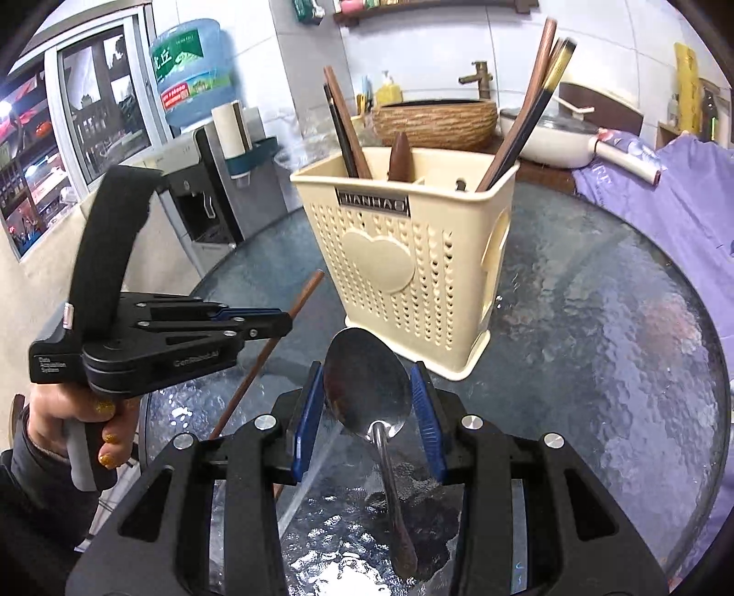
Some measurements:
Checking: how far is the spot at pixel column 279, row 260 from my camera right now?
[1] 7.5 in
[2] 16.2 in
[2] 16.2 in
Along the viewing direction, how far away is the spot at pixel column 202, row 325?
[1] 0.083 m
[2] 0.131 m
[2] 0.131 m
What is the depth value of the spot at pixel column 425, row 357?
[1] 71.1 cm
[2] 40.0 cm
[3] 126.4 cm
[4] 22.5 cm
[4] 22.5 cm
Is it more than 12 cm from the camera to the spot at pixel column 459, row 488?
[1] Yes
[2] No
[1] Yes
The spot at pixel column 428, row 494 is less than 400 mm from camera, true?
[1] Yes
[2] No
[1] Yes
